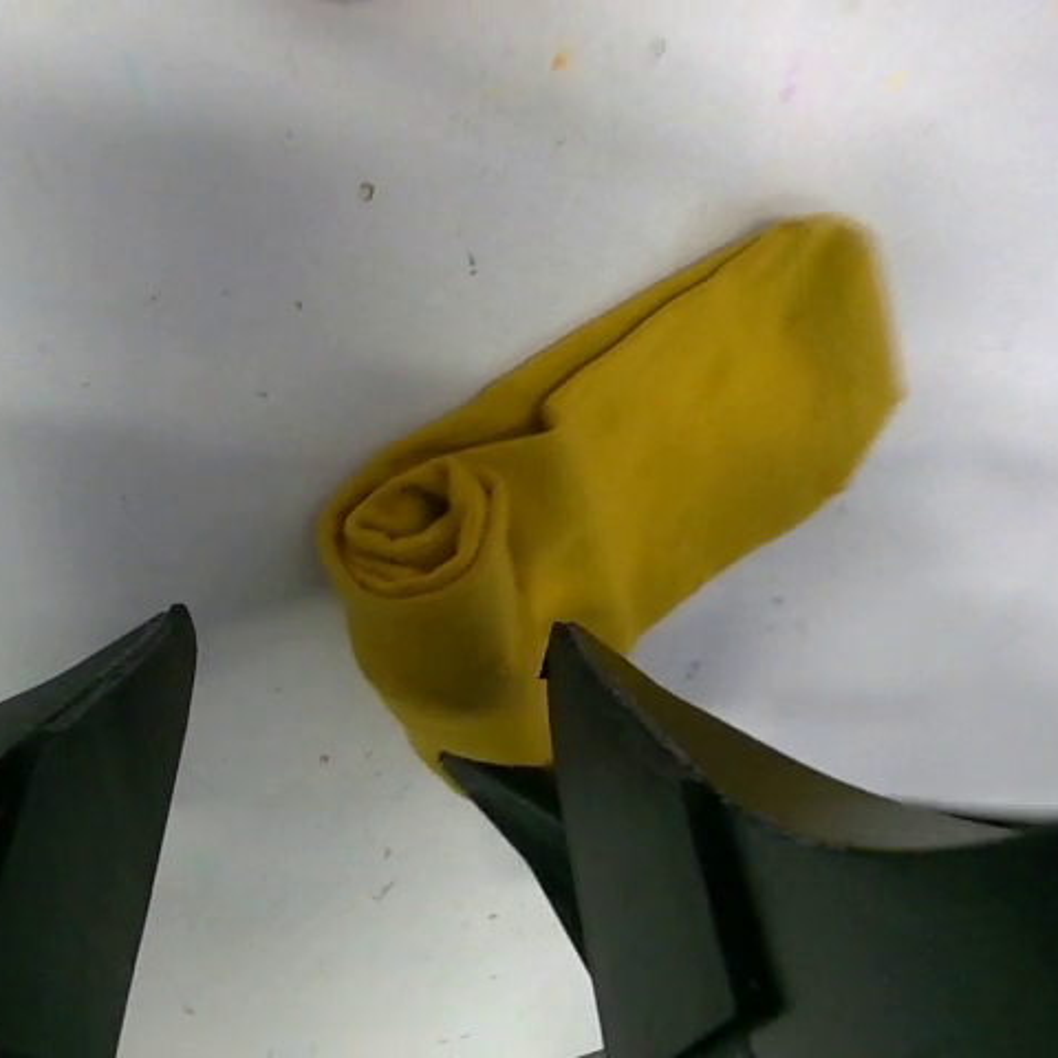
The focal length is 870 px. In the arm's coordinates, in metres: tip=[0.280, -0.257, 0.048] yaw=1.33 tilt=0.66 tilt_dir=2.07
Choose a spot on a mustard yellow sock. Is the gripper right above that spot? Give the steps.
Mustard yellow sock: at (675, 435)
Spot straight below the gripper: (293, 556)
Gap right in the image ≈ 0.092 m
Gap up in the image ≈ 0.014 m
Image right, in the arm's axes = (cos(yaw), sin(yaw)) = (cos(1.33), sin(1.33)) = (0.238, 0.971)
Image up, in the arm's axes = (-sin(yaw), cos(yaw)) = (-0.971, 0.238)
Move = gap right × image right + gap up × image up = 0.092 × (0.238, 0.971) + 0.014 × (-0.971, 0.238) = (0.008, 0.093) m
Target = tip + move = (0.280, -0.257) + (0.008, 0.093) = (0.288, -0.164) m
Distance to move = √(0.008² + 0.093²) = 0.093 m
Lined up (within 0.02 m)? 0.093 ≥ 0.02, so no
